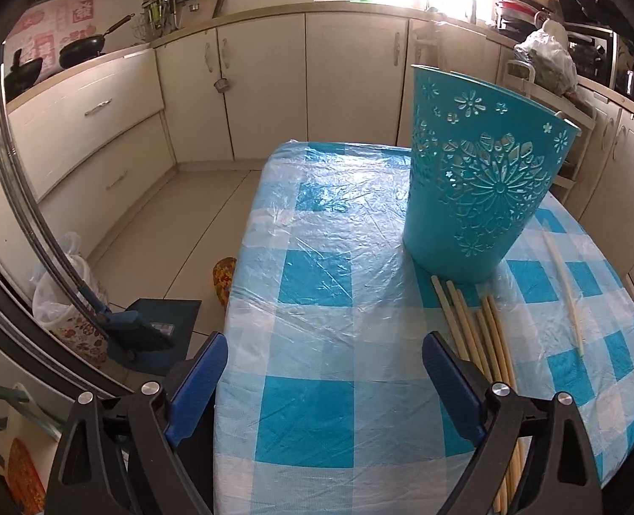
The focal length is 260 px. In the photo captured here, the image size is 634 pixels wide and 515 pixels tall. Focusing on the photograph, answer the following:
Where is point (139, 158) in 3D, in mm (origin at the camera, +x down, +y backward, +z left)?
(-460, -933, 818)

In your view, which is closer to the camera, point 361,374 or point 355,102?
point 361,374

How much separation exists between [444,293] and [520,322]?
0.08 m

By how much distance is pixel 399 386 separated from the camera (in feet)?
0.47

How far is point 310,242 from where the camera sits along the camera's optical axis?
23.5 cm

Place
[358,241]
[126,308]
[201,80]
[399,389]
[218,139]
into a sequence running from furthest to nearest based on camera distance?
[218,139] → [201,80] → [126,308] → [358,241] → [399,389]

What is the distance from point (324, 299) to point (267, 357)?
0.06m

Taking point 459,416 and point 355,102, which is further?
point 355,102

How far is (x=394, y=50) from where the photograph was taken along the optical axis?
0.69 metres

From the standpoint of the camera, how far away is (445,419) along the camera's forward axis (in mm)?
125

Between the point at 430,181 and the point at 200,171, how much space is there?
1.35m

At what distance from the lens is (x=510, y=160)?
0.363 ft

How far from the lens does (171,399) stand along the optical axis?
6.3cm

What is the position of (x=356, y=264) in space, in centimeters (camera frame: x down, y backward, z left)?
(0.6, -21.7, -3.3)

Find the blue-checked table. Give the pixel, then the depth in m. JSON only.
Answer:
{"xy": [316, 292], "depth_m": 0.198}

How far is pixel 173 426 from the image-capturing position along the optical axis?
0.06m

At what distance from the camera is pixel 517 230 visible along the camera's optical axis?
0.15 metres

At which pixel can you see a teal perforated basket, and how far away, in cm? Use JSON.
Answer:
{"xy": [481, 183], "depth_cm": 13.2}

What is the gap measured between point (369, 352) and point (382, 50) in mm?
990
